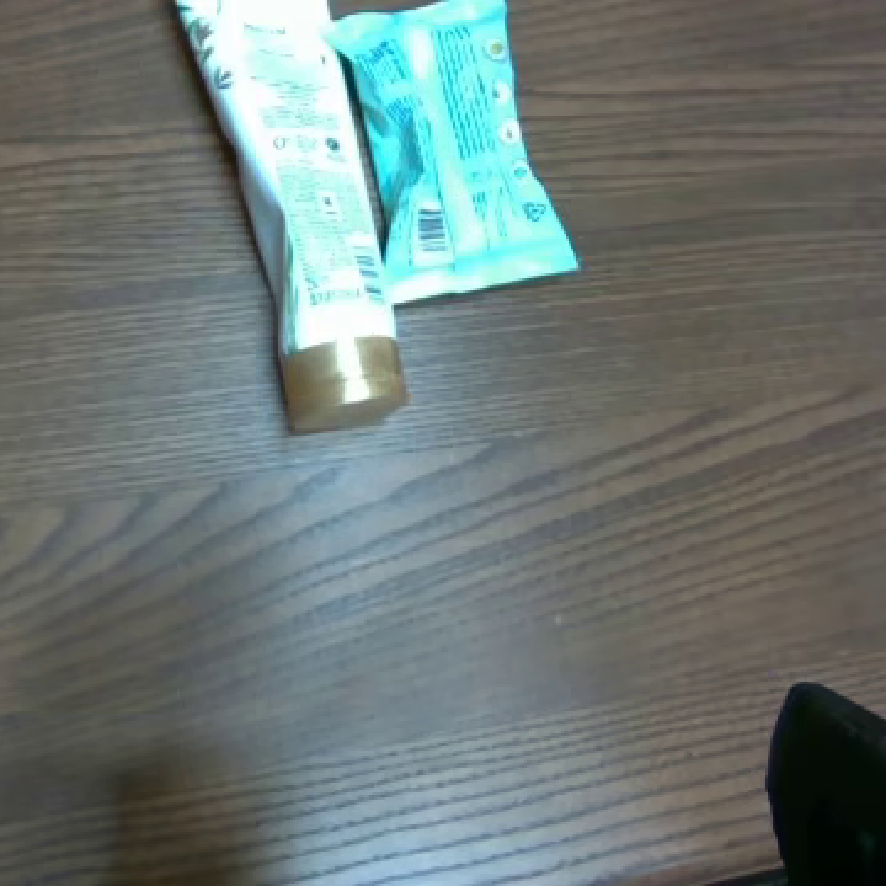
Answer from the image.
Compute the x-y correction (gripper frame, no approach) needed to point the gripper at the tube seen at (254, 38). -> To line the gripper up with the tube seen at (254, 38) in its own frame, it should move 1.4 inches to the left and 3.1 inches up.
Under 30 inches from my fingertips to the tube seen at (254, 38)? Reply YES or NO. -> YES
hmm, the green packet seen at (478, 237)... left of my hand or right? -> Measured against the claw, the green packet seen at (478, 237) lies right.
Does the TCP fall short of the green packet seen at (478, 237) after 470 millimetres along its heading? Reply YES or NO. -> NO
